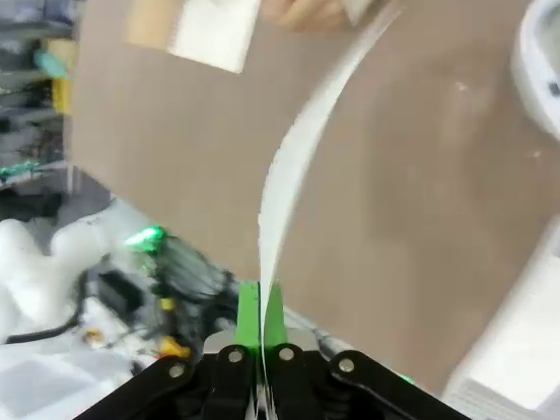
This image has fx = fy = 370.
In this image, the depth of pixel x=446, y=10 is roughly 0.327 m.
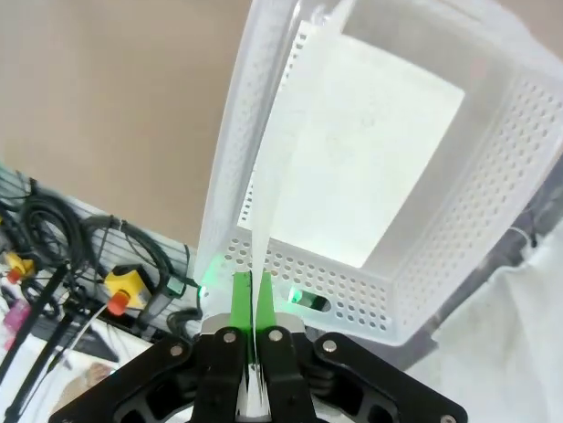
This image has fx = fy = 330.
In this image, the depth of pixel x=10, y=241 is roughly 0.654 m.
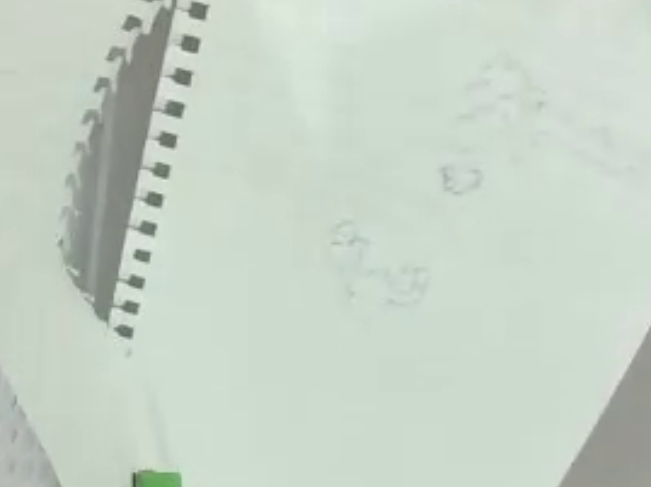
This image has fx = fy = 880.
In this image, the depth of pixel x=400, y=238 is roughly 0.223 m.
